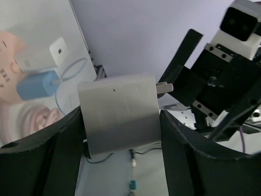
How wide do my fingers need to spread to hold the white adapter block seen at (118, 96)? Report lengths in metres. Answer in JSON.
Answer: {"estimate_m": 0.053}
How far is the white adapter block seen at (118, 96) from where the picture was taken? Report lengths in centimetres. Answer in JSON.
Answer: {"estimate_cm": 13.1}
